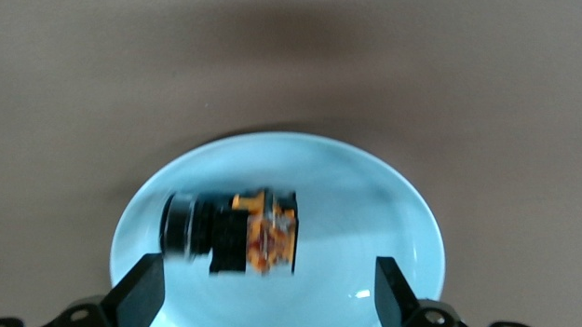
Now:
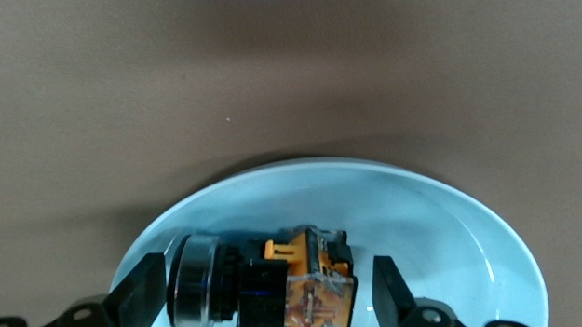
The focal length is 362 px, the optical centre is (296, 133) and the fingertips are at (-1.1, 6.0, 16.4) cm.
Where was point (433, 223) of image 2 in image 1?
[362, 185]
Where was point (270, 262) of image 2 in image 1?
[235, 210]
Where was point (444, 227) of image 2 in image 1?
[370, 190]
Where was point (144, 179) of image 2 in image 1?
[139, 152]
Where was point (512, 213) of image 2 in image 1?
[421, 180]
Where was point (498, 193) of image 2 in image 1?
[411, 164]
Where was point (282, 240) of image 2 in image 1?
[246, 195]
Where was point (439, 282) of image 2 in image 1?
[368, 234]
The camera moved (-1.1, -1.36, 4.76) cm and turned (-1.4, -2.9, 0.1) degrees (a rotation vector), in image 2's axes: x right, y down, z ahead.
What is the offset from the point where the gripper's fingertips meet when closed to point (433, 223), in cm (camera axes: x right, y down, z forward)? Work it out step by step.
Same point in image 1: (362, 185)
Lens distortion: small
Without the rotation = (362, 185) rotated by (1.4, 2.9, -0.1) degrees = (381, 176)
Shift in x = 381 - 433 = -52 px
Pixels from centre = 381 - 296 = 85 px
Depth = (focal length * move right - pixels from centre * move ahead) / shift = (362 * (-1.1) - 85 * 4.76) / (-52) = (-398.2 - 404.6) / (-52) = -802.8 / (-52) = 15.4 cm
Right of the camera = (x - centre x) * depth / focal length = (433 - 296) * 15.4 / 362 = 5.8 cm
Down from the camera = (y - centre y) * depth / focal length = (223 - 133) * 15.4 / 362 = 3.8 cm
From the fingertips = (right, down, depth) - fingertips = (5.8, 3.8, 15.4) - (-1.1, 6.0, 16.4) = (6.9, -2.2, -1.0) cm
Between the fingers? no
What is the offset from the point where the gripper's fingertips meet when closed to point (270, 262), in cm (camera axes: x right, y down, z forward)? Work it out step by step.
Same point in image 1: (235, 210)
Lens distortion: small
Without the rotation = (235, 210) rotated by (1.4, 2.9, -0.1) degrees = (254, 200)
Shift in y = 200 - 262 = -62 px
Pixels from centre = 200 - 133 = 67 px
Depth = (focal length * move down - pixels from centre * move ahead) / shift = (362 * (-1.36) - 67 * 4.76) / (-62) = (-492.32 - 318.92) / (-62) = -811.24 / (-62) = 13.1 cm
Right of the camera = (x - centre x) * depth / focal length = (270 - 296) * 13.1 / 362 = -0.9 cm
Down from the camera = (y - centre y) * depth / focal length = (262 - 133) * 13.1 / 362 = 4.7 cm
From the fingertips = (right, down, depth) - fingertips = (-0.9, 4.7, 13.1) - (-1.1, 6.0, 16.4) = (0.2, -1.3, -3.3) cm
Between the fingers? maybe
